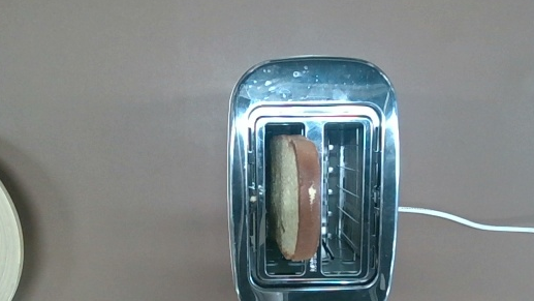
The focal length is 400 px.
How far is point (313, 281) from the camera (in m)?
0.374
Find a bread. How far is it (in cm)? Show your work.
Pixel: (294, 202)
Opposite edges: (294, 136), (294, 260)
Span in pixels = 260 − 136 = 124 px
True span ≈ 10.1 cm
Distance from the camera = focal length × true span / span in pixels = 400 × 10.1 / 124 = 32.6 cm
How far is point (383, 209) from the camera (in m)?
0.367
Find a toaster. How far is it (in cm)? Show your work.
Pixel: (338, 101)
Opposite edges: (228, 193), (397, 193)
Span in pixels = 397 − 228 = 169 px
True span ≈ 15.4 cm
Distance from the camera = focal length × true span / span in pixels = 400 × 15.4 / 169 = 36.4 cm
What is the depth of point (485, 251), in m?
0.560
